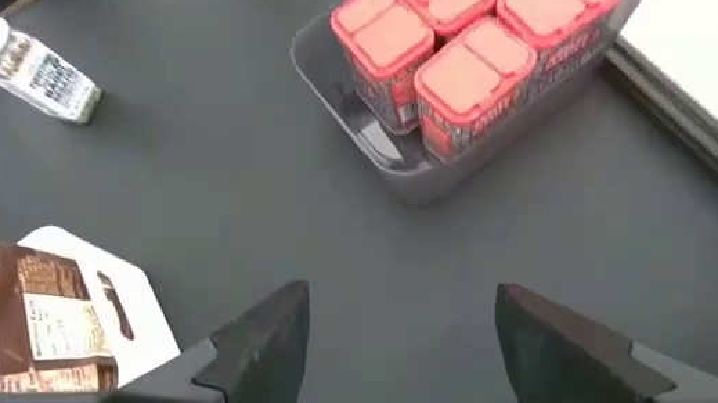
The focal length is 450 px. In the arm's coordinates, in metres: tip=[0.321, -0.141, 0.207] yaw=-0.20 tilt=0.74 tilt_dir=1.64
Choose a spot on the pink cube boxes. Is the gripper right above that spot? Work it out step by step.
Pink cube boxes: at (475, 54)
Going straight down, the gripper lands at: (454, 353)
Offset right in the image ≈ 0.028 m
Offset up in the image ≈ 0.165 m
Image right, in the arm's axes = (cos(yaw), sin(yaw)) = (cos(-0.20), sin(-0.20)) = (0.980, -0.199)
Image up, in the arm's axes = (-sin(yaw), cos(yaw)) = (0.199, 0.980)
Move = offset right · image right + offset up · image up = 0.028 · (0.980, -0.199) + 0.165 · (0.199, 0.980) = (0.060, 0.156) m
Target = tip + move = (0.321, -0.141) + (0.060, 0.156) = (0.381, 0.015) m
Distance to move = √(0.060² + 0.156²) = 0.167 m
Lined up (within 0.02 m)? 0.167 ≥ 0.02, so no
